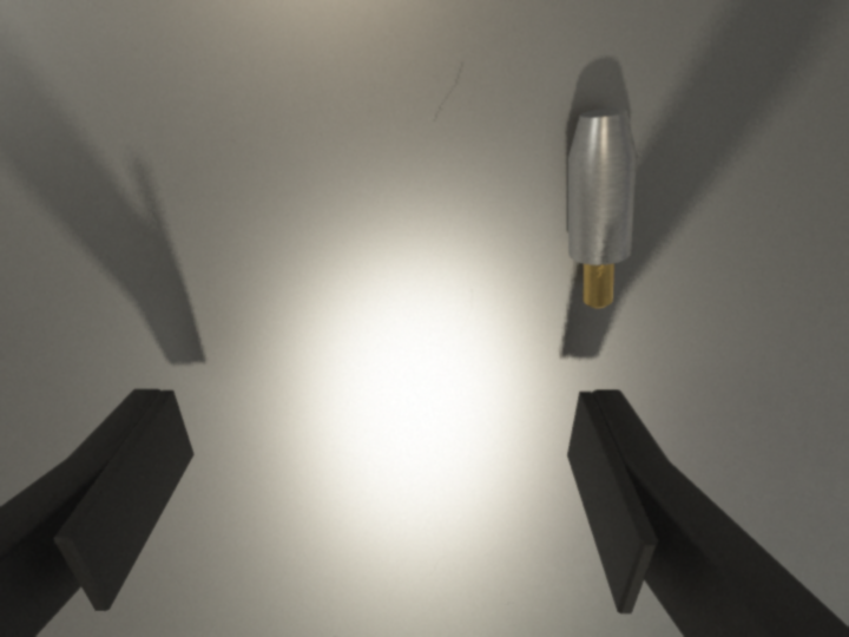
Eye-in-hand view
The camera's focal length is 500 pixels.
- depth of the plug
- Its depth is about 83 mm.
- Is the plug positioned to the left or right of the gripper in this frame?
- It's right for the plug.
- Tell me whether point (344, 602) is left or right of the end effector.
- Left, I think.
